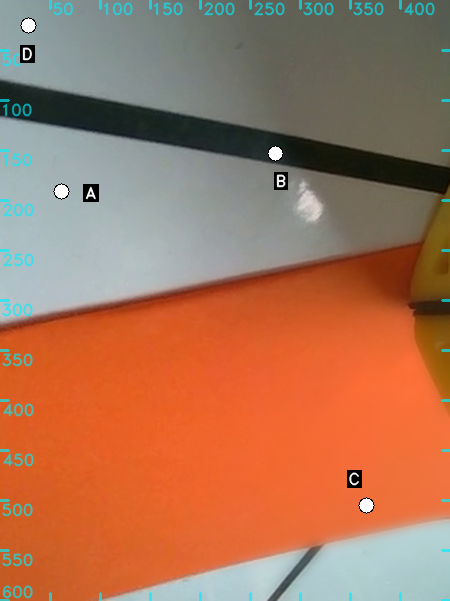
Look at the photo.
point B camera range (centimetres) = 7.0
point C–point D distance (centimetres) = 13.1
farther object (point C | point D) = point C
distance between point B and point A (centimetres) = 2.6
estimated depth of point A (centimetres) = 6.7
